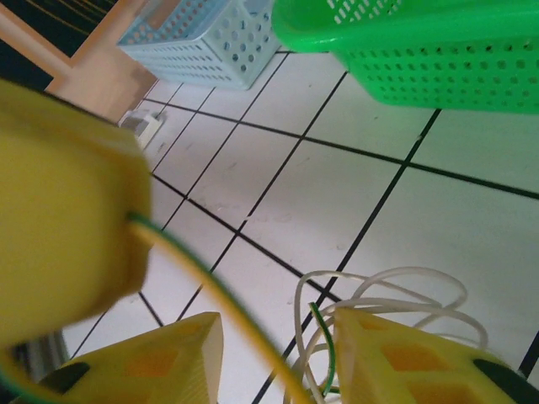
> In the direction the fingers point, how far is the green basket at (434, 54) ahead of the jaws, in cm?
About 11.1 cm along the axis.
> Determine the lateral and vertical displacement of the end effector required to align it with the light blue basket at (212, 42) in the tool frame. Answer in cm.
The in-plane displacement from the gripper axis to the light blue basket at (212, 42) amounts to 6.0 cm to the left and 7.1 cm up.
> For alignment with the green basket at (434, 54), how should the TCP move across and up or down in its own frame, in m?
To line the gripper up with the green basket at (434, 54) in its own frame, it should move 0.079 m to the right and 0.067 m up.
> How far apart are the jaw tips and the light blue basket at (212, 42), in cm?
The fingertips are 31.3 cm from the light blue basket at (212, 42).
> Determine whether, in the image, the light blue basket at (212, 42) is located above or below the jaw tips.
The light blue basket at (212, 42) appears above the jaw tips in the image.
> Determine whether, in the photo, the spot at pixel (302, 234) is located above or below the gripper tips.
In the photo, the spot at pixel (302, 234) is above the gripper tips.
